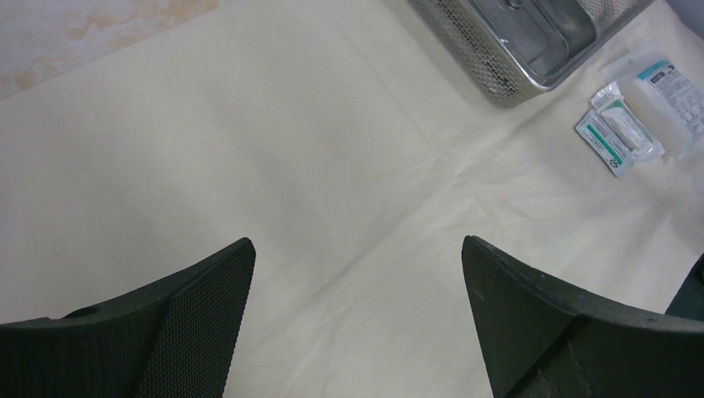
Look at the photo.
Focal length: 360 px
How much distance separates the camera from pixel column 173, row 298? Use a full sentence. The camera is separated from pixel column 173, row 298 by 8.5 cm.
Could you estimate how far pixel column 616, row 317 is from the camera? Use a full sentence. The estimated depth of pixel column 616, row 317 from the camera is 6.5 cm.
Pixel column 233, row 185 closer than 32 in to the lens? yes
